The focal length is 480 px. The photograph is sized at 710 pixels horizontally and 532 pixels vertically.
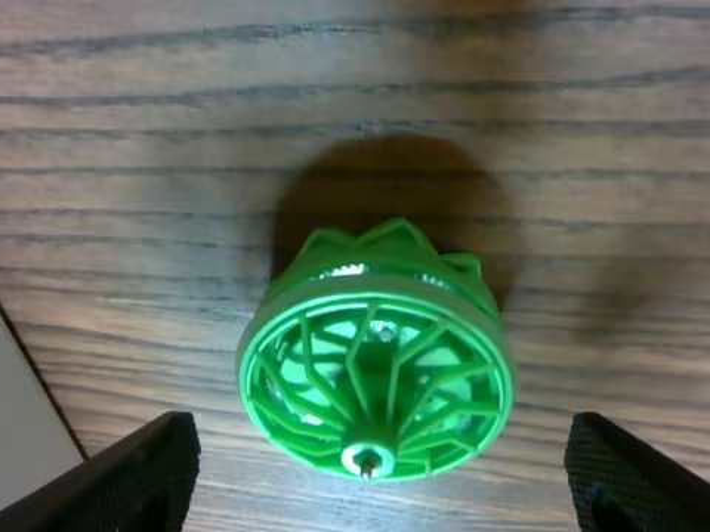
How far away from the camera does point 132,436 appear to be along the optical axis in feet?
0.265

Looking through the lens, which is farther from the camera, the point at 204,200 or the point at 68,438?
the point at 68,438

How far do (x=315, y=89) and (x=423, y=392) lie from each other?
5.5 cm

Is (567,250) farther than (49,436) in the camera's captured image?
No

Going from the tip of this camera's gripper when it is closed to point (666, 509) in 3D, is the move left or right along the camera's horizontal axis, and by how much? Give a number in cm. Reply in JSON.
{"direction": "right", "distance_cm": 3.7}

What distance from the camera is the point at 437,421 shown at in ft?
0.276

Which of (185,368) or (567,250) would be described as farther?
(185,368)

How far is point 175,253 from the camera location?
10.4cm

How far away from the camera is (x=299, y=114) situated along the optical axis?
8.4cm

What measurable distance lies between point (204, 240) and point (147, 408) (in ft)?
0.204

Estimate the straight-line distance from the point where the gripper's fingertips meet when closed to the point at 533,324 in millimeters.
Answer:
42

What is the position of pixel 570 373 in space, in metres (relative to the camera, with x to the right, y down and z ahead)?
(0.050, 0.025, 0.110)

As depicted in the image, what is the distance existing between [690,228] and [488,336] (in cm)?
4.6

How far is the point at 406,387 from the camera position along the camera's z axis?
0.272ft

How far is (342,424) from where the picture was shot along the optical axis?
84mm

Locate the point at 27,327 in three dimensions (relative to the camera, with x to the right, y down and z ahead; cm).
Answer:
(-8.2, 1.5, 12.3)

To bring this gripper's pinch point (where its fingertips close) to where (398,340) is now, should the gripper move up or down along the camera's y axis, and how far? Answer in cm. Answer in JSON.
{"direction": "up", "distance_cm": 2.2}

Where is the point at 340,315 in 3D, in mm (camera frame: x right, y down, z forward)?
(-2, 8, 80)

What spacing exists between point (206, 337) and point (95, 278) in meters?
0.028

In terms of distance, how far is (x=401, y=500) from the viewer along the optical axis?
0.147 meters

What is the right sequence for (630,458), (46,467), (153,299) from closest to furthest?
1. (630,458)
2. (153,299)
3. (46,467)

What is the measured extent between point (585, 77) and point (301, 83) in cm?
4.6

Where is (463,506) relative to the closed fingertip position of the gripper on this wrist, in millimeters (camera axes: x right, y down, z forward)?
(30, 39, 50)

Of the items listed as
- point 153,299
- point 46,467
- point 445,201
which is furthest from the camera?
point 46,467

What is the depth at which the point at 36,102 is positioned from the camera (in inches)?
3.51

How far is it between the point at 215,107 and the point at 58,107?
3.0cm

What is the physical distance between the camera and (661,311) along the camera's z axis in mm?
98
